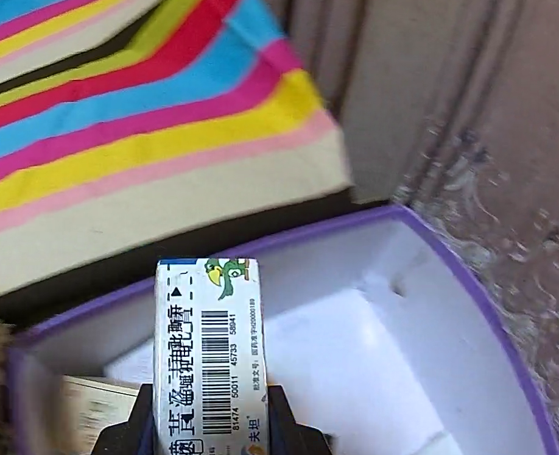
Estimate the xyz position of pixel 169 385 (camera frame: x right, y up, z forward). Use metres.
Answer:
(-0.030, -0.044, 0.094)

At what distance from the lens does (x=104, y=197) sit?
0.26 metres

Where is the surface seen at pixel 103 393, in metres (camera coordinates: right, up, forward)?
(-0.090, -0.085, 0.165)

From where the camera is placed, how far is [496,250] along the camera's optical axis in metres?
0.90

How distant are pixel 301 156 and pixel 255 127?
0.06 m

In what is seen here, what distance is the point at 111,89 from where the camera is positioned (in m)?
0.38

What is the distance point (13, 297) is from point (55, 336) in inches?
1.78

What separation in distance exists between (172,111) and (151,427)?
320 mm

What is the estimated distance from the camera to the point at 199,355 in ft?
0.33

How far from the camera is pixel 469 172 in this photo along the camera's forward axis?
835 mm

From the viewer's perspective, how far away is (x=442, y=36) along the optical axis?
0.74 metres

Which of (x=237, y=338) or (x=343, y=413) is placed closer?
(x=237, y=338)

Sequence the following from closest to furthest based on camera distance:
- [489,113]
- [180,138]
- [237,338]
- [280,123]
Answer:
[237,338], [180,138], [280,123], [489,113]

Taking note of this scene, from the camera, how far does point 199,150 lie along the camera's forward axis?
0.31 m

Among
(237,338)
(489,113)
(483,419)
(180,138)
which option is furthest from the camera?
(489,113)

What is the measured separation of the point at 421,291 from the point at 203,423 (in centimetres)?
25.5

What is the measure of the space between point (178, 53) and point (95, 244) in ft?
0.93

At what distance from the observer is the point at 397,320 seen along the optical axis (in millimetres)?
333

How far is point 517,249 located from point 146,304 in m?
0.90

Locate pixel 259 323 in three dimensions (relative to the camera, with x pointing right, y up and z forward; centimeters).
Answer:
(-0.6, -2.9, 10.9)

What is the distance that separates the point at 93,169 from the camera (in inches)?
10.97

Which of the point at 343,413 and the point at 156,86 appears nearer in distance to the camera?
the point at 343,413

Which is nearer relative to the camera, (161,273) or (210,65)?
(161,273)
